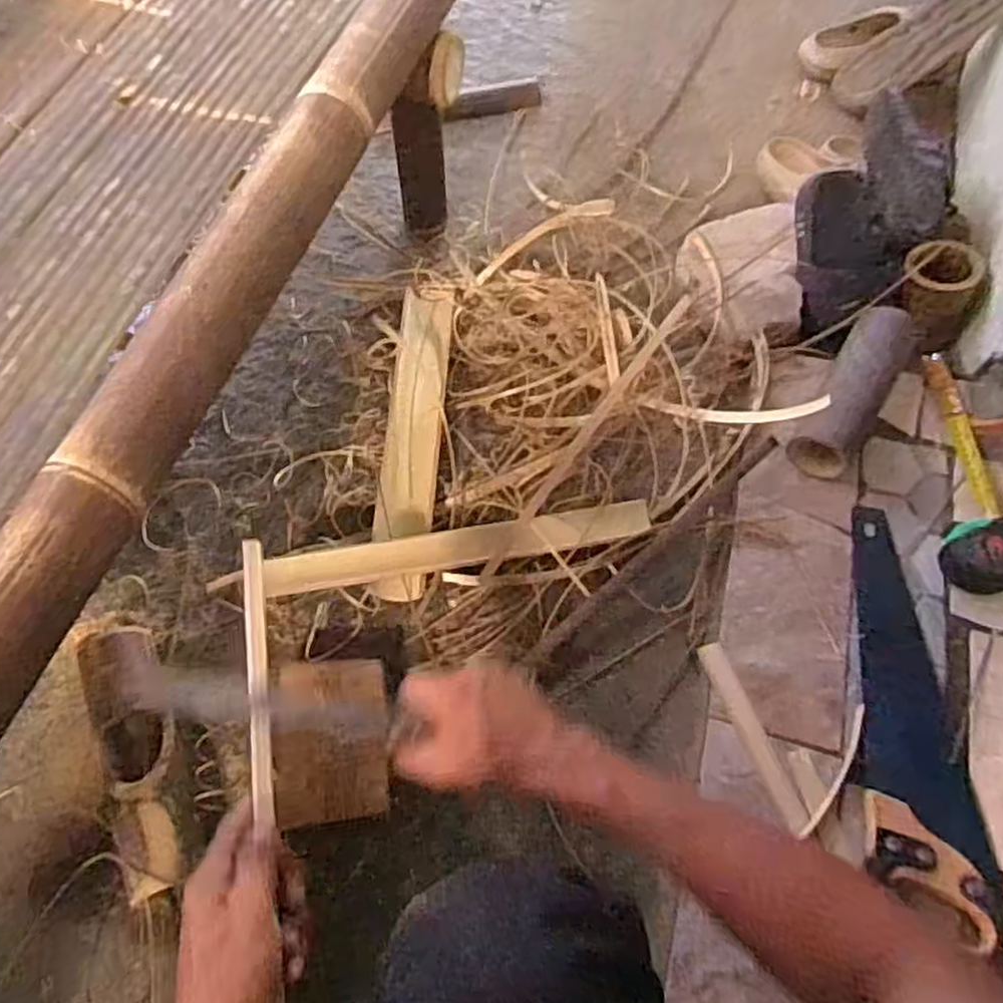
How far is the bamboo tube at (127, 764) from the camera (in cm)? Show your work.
Edges: (111, 620), (164, 894)
Physical span ≈ 30.2 cm
Span in the image = √((164 - 111)² + (894 - 620)²) = 279 px
Focal length ≈ 760 px
Distance = focal length × physical span / span in the image = 760 × 30.2 / 279 = 82.3 cm
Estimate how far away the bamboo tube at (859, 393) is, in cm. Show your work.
Edges: (902, 309), (809, 476)
Physical span ≈ 22.9 cm
Span in the image = √((902 - 809)² + (476 - 309)²) = 191 px
Distance = focal length × physical span / span in the image = 760 × 22.9 / 191 = 91.1 cm
